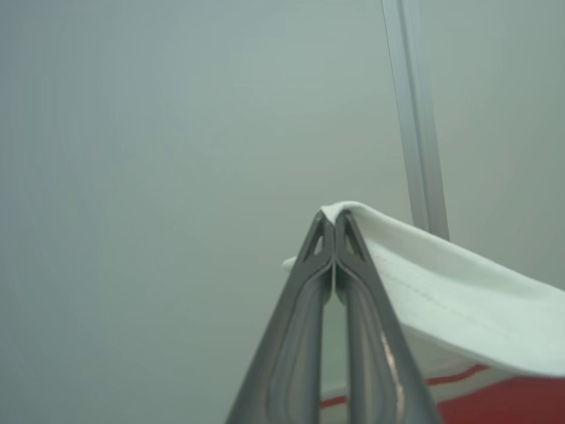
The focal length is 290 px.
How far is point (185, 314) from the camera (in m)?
0.446
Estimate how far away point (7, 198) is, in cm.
40.9
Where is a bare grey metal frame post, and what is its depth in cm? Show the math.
Pixel: (419, 152)
Edges: (399, 122), (433, 117)
Span in the image = sqrt((433 - 399)^2 + (122 - 117)^2) = 34 px
Physical span: about 6.5 cm
Distance = focal length * physical span / span in the image = 290 * 6.5 / 34 = 55.4 cm
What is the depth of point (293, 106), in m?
0.482
